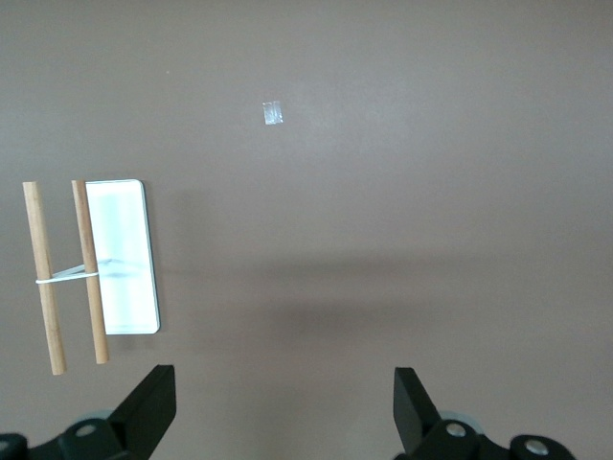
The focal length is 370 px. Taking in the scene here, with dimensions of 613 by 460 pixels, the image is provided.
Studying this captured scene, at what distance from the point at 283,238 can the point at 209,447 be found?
37.4 centimetres

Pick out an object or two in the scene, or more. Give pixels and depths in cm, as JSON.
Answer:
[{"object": "white tray", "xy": [120, 254], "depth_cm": 57.1}]

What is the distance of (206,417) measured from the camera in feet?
1.98

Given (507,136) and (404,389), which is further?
(507,136)

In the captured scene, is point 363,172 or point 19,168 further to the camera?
point 19,168

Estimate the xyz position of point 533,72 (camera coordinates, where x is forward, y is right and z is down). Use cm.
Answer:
(49.4, 30.1, -21.7)

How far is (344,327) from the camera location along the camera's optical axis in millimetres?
563

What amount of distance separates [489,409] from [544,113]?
1.442 feet

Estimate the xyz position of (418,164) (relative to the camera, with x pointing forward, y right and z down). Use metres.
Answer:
(0.522, 0.153, -0.098)

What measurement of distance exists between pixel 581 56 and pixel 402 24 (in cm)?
23.9

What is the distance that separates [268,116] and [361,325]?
1.103 feet

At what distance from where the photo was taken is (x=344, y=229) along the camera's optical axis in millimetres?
543

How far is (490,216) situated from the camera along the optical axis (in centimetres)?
52.4

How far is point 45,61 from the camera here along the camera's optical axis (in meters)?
0.54

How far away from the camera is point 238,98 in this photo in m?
0.53

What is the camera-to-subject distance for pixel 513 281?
0.53 m

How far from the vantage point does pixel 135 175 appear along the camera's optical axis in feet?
1.82
